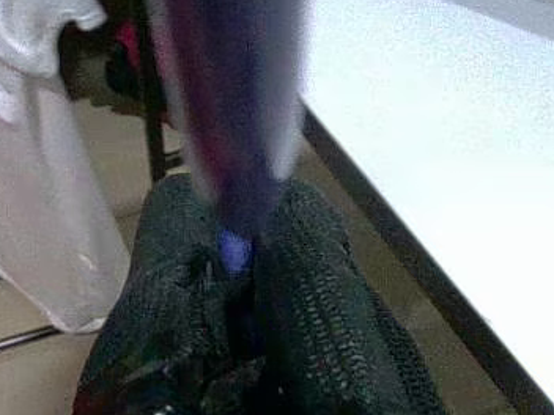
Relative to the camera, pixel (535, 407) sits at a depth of 0.19 meters.
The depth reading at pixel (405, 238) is 0.22 meters.
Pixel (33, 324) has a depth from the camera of 0.99 meters.
